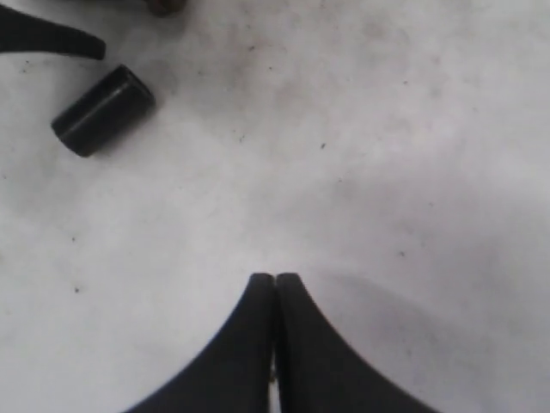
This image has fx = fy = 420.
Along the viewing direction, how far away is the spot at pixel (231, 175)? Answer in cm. 16.2 centimeters
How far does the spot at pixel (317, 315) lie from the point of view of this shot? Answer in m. 0.092 meters
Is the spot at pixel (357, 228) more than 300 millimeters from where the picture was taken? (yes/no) No
